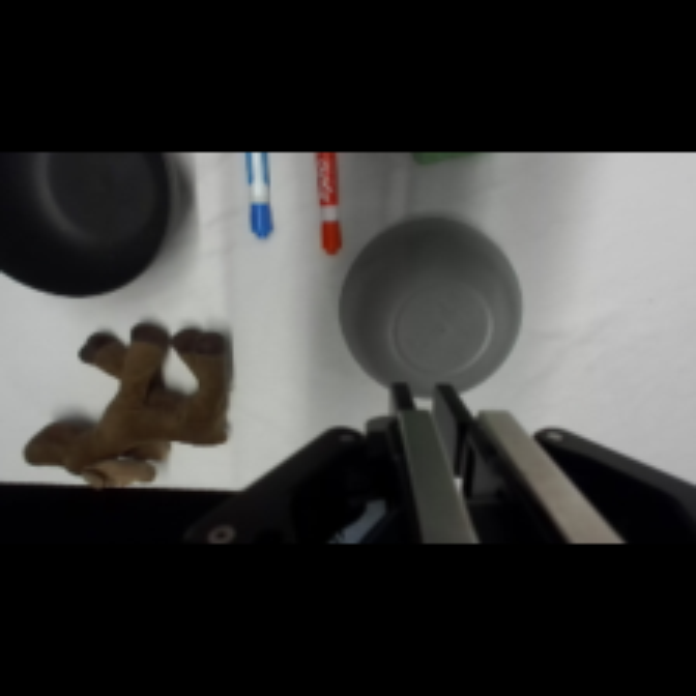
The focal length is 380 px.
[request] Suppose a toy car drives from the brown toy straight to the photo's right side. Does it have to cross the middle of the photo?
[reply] yes
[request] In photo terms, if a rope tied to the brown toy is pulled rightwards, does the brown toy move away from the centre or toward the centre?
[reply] toward the centre
